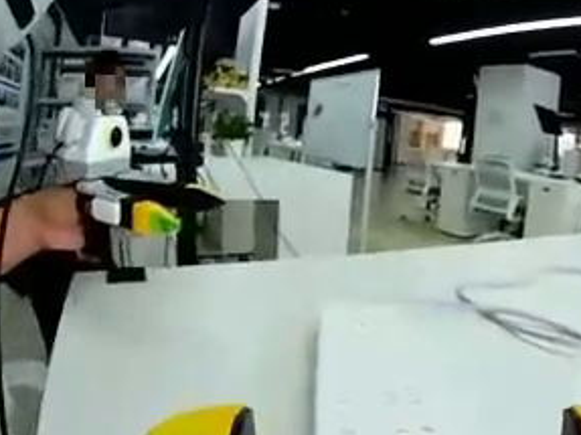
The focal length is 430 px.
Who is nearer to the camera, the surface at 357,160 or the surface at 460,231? The surface at 357,160 is nearer.
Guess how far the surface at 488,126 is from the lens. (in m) Estimated at 4.68 metres.
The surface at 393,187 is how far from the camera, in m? I'd say 4.98 metres.
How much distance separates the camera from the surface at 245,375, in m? It's 0.30 metres away.
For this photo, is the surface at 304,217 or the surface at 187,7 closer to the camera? Pretty sure it's the surface at 187,7.
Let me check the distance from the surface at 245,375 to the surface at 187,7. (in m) Best guess: 0.98 metres.
